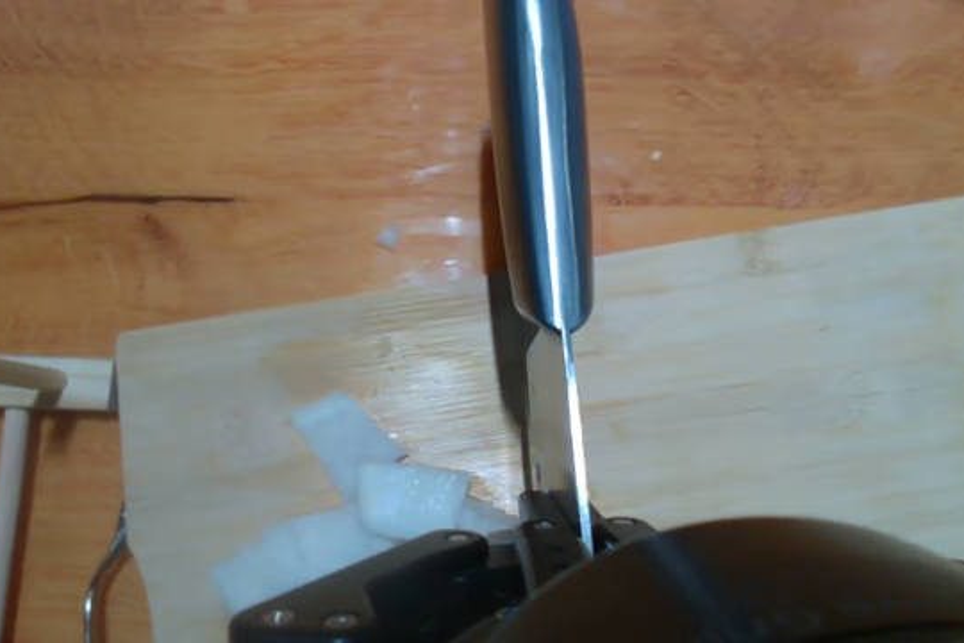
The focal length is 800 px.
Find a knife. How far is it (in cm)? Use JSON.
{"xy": [525, 124], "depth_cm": 17.8}
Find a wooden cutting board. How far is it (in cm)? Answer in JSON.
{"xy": [775, 340], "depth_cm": 28.5}
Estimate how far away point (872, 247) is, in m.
0.287
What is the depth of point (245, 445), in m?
0.294
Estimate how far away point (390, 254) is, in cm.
32.1
